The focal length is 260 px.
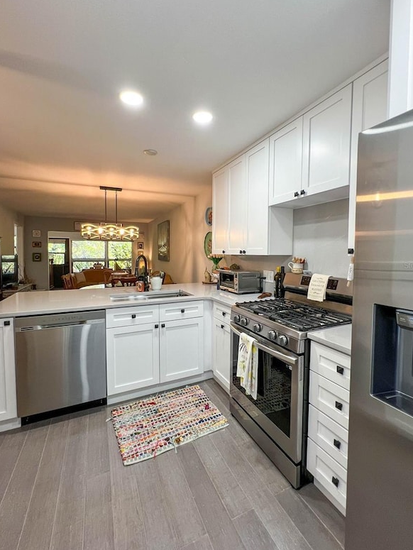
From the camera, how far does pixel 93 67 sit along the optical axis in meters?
1.48

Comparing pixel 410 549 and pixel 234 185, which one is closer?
pixel 410 549

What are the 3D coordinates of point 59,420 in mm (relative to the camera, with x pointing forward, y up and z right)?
(2209, -1202, -1219)

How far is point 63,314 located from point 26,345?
332mm

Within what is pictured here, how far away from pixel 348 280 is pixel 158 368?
1.87 m

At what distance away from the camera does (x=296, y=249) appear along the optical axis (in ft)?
8.10

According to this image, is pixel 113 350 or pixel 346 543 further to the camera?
pixel 113 350

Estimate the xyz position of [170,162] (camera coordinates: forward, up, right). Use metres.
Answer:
(3.06, 1.37, -0.43)

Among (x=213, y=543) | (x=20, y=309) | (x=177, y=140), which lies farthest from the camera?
(x=177, y=140)

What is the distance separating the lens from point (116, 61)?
1428mm

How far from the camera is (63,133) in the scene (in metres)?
2.35

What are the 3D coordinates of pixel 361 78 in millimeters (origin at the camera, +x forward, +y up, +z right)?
(1455, 1174, 925)

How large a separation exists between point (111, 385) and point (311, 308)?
187cm

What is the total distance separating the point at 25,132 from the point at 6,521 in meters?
2.80

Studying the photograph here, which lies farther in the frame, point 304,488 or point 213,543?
point 304,488

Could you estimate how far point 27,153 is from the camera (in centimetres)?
284

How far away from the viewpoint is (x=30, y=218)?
7.75 metres

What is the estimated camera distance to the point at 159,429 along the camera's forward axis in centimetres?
205

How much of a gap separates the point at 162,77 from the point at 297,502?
2630 millimetres

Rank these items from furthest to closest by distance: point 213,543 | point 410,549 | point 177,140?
point 177,140 > point 213,543 > point 410,549

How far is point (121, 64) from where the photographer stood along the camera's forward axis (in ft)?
4.76

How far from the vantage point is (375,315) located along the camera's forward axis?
34.5 inches

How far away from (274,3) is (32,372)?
9.11 ft
